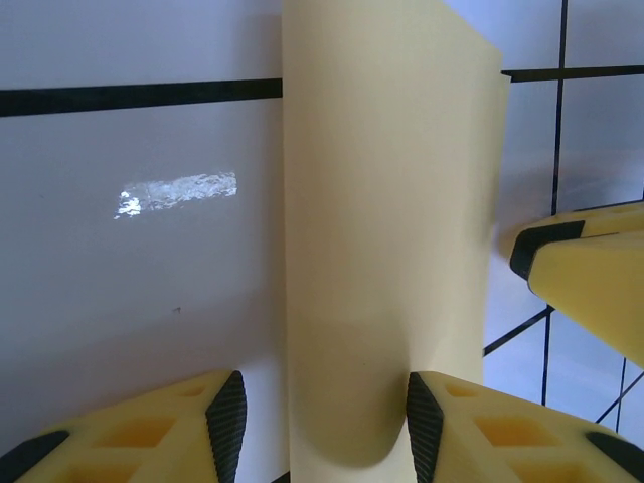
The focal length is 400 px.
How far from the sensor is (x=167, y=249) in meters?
0.08

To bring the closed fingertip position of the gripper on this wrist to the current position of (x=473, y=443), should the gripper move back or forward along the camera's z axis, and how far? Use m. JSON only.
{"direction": "back", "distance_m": 0.032}

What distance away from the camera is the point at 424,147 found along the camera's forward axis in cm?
10.9

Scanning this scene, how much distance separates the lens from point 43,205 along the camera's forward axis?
6.7 cm

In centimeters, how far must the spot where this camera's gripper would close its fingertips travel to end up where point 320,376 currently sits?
0.9

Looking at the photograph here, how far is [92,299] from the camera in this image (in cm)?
7.4

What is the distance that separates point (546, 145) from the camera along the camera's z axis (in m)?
0.15

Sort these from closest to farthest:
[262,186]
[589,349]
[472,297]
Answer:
[262,186]
[472,297]
[589,349]

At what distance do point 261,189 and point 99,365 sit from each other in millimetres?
48

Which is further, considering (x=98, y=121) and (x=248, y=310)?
(x=248, y=310)

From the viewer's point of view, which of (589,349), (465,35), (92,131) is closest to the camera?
(92,131)

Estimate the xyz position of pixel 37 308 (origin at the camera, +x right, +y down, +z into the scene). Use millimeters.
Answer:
(-49, 11, 69)

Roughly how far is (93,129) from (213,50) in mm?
28

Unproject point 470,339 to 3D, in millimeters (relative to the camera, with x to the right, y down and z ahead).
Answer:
(55, 35, 145)

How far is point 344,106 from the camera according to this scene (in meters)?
0.09

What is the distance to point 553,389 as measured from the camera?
0.648 ft

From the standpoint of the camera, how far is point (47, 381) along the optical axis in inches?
2.83

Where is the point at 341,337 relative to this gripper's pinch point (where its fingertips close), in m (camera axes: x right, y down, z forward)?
(0.004, -0.010, 0.008)

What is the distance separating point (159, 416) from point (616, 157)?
0.22 meters

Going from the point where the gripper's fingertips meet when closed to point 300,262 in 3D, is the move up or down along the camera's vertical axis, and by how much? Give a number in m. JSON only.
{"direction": "up", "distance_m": 0.030}

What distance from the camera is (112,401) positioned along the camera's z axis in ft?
0.26

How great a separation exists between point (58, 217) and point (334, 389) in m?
0.07

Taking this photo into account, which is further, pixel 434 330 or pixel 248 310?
pixel 434 330

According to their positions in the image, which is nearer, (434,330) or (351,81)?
(351,81)

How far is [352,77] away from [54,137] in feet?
0.20

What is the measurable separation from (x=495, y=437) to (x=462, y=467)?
0.01 m

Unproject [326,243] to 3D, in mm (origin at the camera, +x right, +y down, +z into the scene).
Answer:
(2, 0, 96)
